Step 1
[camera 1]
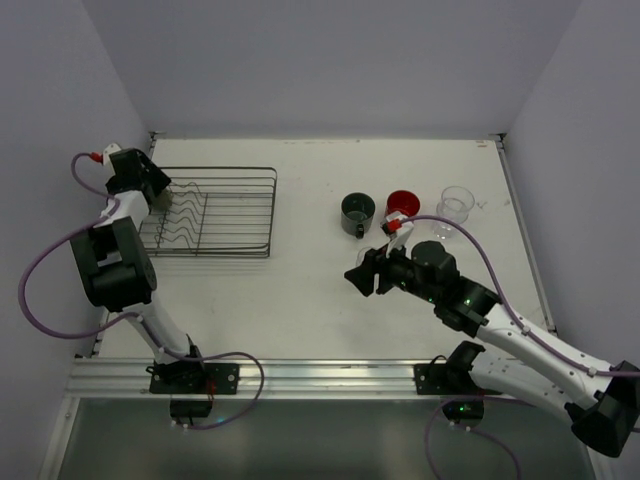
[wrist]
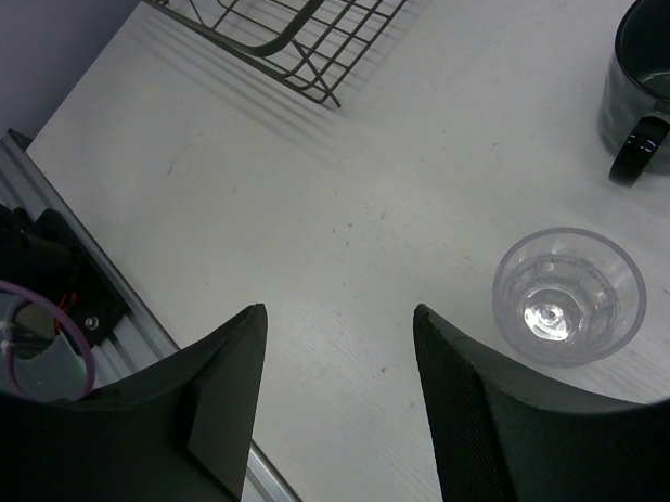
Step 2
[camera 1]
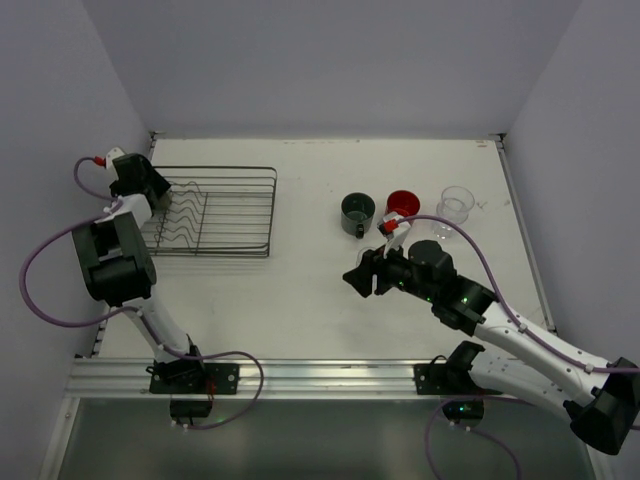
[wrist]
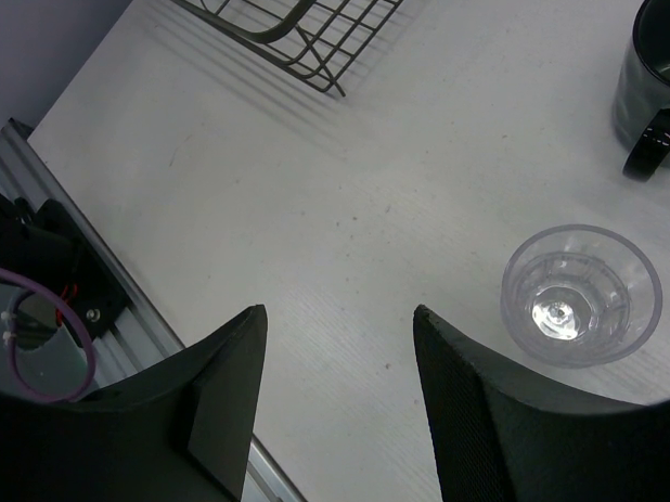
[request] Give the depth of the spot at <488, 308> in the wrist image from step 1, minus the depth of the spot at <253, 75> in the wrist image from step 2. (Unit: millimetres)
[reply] -147
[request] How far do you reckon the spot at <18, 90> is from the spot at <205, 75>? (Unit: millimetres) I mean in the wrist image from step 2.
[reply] 312
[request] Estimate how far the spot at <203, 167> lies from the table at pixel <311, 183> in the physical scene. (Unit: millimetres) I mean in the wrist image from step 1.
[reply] 134
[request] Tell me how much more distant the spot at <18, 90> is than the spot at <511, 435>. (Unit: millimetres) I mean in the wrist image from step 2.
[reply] 529
